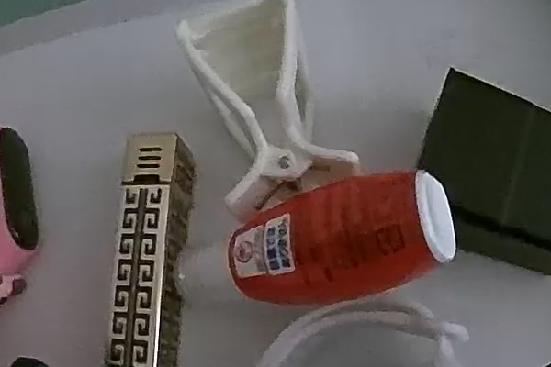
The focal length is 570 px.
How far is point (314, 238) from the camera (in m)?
0.127
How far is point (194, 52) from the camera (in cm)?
13.3
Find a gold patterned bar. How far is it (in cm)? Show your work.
Location: (142, 344)
Opposite edges: (113, 271), (176, 276)
Size in pixels = √((176 - 113)² + (276 - 271)²) = 63 px
Physical size ≈ 1.7 cm
Distance from the camera = focal length × physical size / size in pixels = 570 × 1.7 / 63 = 15.4 cm
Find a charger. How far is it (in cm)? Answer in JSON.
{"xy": [520, 174], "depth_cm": 13.7}
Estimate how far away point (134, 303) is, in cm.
14.6
